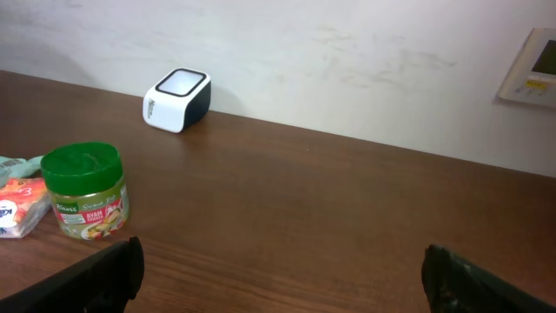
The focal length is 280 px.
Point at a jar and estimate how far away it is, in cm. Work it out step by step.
Position in the image: (82, 165)
Opposite edges: (77, 144), (95, 238)
Apparent size = sqrt((95 - 77)^2 + (238 - 144)^2) = 96 px
Actual size ≈ 10.0 cm
Distance = focal length * actual size / apparent size = 280 * 10.0 / 96 = 29.2 cm
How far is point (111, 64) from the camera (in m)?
0.64
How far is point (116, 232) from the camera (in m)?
0.31
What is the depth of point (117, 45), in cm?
61.5
